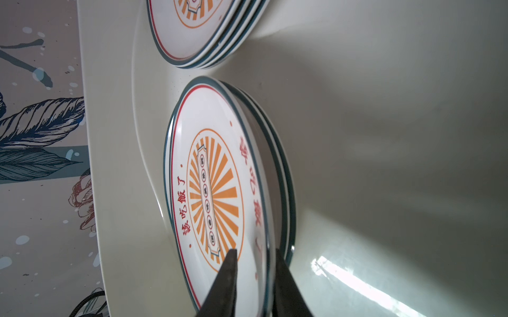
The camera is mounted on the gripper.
end effector approach distance the top plate at (x=215, y=191):
0.06 m
hand lateral shift for the top plate at (x=215, y=191):
Left 0.03 m
